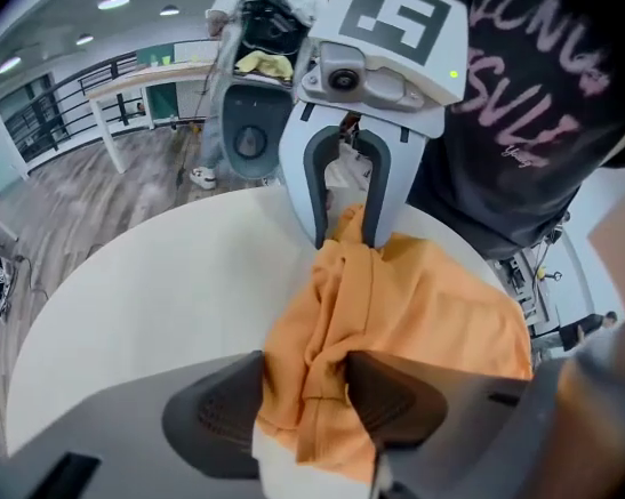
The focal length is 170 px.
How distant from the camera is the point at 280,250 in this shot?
0.530 ft

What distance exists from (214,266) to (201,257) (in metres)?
0.015

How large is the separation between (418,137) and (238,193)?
6.93 inches

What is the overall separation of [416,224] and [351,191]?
0.131 m

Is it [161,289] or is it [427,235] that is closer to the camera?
[161,289]

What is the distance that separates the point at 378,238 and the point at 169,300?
0.573ft

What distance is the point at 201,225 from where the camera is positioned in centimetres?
14.7

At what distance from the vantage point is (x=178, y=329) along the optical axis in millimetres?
98

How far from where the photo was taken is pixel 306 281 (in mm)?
154

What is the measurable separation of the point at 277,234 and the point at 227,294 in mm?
74

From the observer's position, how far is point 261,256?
0.152 meters

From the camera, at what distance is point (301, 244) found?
0.172m

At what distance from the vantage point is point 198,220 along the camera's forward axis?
14.8 centimetres

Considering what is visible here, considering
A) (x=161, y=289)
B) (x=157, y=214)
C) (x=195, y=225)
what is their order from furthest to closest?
(x=157, y=214)
(x=195, y=225)
(x=161, y=289)

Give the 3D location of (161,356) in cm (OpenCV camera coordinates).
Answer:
(-10.8, 7.5, 8.3)

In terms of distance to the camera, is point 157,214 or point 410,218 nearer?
point 410,218

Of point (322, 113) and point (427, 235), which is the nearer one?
point (322, 113)

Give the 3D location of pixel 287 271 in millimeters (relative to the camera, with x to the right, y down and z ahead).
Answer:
(-23, 20, 153)

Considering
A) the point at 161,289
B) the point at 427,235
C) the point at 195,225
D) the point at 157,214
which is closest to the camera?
the point at 161,289

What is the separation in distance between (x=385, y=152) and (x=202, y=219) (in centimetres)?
16.8

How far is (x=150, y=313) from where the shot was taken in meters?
0.095

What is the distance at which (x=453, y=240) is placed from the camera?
0.299 meters

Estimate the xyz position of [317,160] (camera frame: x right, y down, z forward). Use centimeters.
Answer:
(0.4, -7.1, 13.1)
